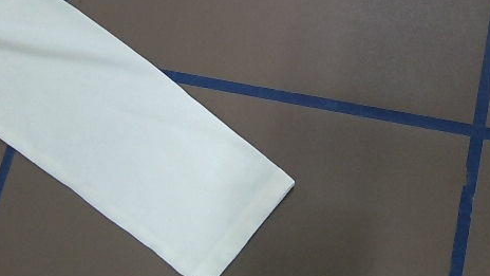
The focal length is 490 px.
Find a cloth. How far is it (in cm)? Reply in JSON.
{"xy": [36, 72], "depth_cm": 46.2}
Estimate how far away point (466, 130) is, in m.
0.395
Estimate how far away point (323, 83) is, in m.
0.420
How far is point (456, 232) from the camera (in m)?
0.380
